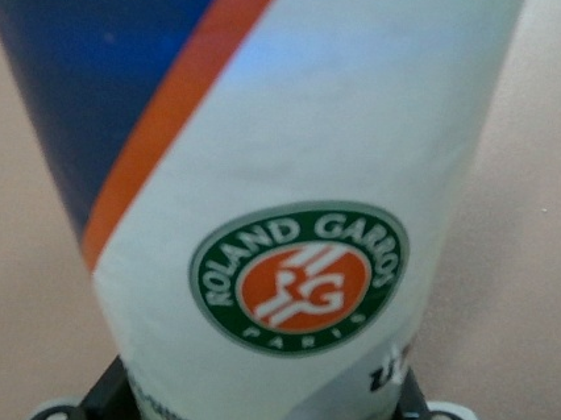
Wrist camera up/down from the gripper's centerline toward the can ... up
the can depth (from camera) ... 5.1 cm
